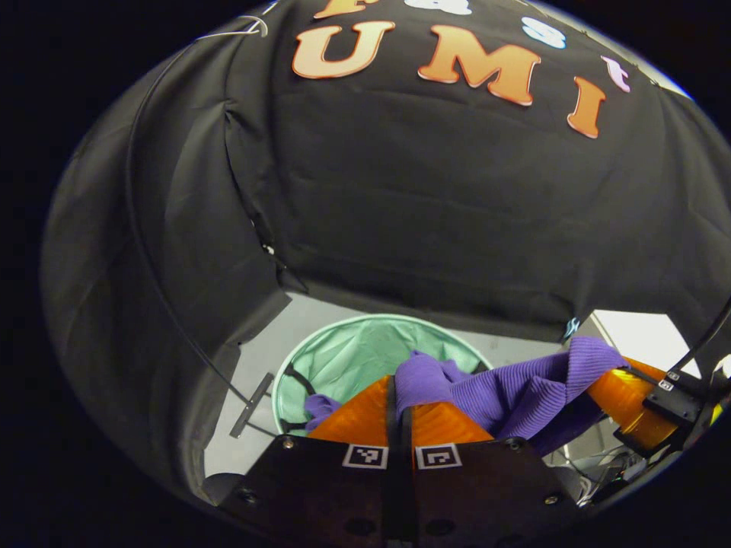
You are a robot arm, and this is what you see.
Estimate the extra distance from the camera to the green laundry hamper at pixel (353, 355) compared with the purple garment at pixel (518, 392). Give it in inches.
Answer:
12.4 inches
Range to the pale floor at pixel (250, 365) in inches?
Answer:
26.3 inches
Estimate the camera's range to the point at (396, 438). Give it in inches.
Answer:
3.1 inches
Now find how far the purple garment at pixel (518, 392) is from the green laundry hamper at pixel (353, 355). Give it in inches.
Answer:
13.8 inches
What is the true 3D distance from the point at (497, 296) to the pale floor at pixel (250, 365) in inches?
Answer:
37.6 inches
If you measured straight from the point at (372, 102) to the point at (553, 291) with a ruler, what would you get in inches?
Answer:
39.0 inches
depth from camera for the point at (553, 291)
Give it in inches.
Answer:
29.0 inches
